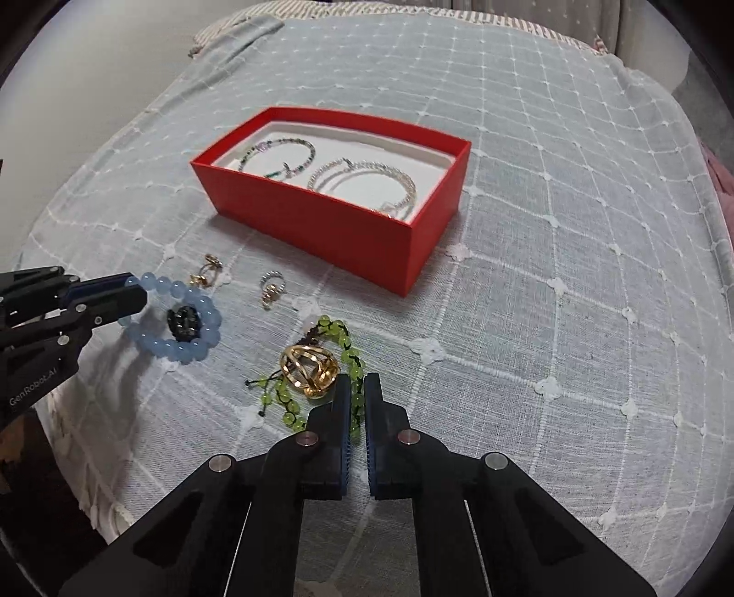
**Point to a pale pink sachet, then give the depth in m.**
No pale pink sachet in this image.

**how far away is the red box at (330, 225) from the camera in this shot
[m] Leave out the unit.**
0.139

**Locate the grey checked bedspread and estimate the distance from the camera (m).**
(550, 229), 0.175 metres

